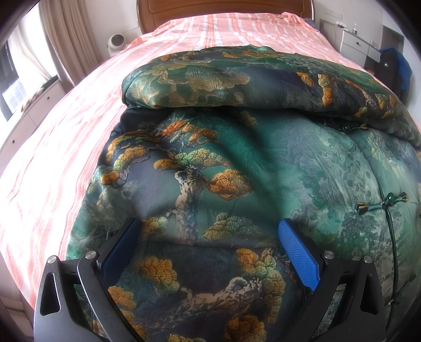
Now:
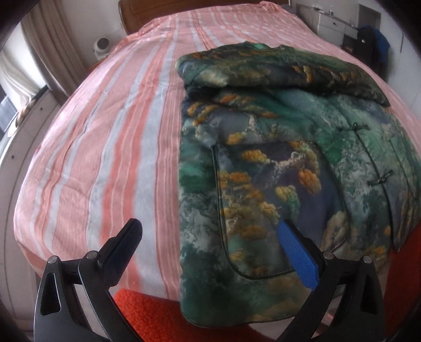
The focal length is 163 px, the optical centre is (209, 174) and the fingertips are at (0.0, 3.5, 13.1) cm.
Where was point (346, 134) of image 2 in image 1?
[370, 219]
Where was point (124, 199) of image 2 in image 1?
[40, 246]
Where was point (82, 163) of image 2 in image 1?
[30, 184]
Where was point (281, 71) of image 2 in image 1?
[273, 80]
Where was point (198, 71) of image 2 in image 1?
[129, 82]
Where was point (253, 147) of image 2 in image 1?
[165, 252]
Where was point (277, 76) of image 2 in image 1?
[263, 90]
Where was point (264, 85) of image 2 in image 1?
[238, 106]
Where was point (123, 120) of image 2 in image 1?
[70, 141]
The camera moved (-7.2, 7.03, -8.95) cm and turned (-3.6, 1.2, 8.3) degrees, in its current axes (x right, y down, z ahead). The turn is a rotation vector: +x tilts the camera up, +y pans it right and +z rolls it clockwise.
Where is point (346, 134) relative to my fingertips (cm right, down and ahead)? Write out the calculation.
Same point in image 1: (370, 219)
Lens distortion: too large to triangulate
Depth by eye ~ 17.0 cm
Right of the camera ~ 20.0 cm
Down from the camera ~ -5.8 cm
From the fingertips = (right, down, depth) - fingertips = (20.0, -5.8, 17.0) - (0.0, 3.5, 13.1) = (20.0, -9.3, 3.9) cm
Between the fingers? no
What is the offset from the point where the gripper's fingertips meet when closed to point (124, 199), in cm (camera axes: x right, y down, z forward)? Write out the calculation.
Same point in image 1: (40, 246)
Lens distortion: too large to triangulate
Depth by eye ~ 18.1 cm
Right of the camera ~ -10.6 cm
Down from the camera ~ 3.2 cm
From the fingertips = (right, down, depth) - fingertips = (-10.6, 3.2, 18.1) - (0.0, 3.5, 13.1) = (-10.6, -0.3, 5.0) cm
Between the fingers? no
